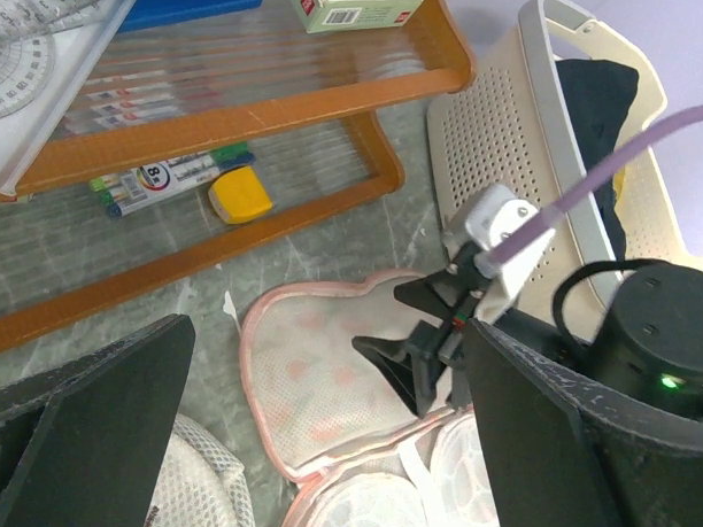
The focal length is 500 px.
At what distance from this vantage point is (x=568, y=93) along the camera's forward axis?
54.5 cm

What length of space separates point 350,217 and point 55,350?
0.30 meters

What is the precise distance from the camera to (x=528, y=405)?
97mm

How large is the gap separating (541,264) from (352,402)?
22.4cm

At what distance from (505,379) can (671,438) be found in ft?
0.15

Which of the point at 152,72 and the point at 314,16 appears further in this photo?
the point at 314,16

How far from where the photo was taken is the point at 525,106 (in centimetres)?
50.5

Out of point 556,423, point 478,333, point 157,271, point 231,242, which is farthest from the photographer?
point 231,242

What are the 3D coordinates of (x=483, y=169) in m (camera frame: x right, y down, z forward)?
(0.145, -0.104, 0.550)

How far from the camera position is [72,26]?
250 millimetres

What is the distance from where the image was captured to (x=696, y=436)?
0.214 feet

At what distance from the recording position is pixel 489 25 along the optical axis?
705 mm

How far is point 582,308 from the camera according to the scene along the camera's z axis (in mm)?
454

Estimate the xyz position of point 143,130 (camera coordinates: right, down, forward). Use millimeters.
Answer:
(-110, -70, 260)

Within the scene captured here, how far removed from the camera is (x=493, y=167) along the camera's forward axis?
53.6 centimetres

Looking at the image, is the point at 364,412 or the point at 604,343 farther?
the point at 364,412

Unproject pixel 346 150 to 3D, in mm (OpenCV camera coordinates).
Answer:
(-6, -127, 560)

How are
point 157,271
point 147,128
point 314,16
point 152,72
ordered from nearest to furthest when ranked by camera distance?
point 147,128, point 152,72, point 314,16, point 157,271

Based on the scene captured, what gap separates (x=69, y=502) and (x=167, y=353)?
48mm

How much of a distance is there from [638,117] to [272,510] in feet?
2.13

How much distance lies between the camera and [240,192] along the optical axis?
1.395 feet

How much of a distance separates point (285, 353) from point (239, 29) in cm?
25.5

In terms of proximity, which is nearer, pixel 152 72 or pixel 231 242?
pixel 152 72
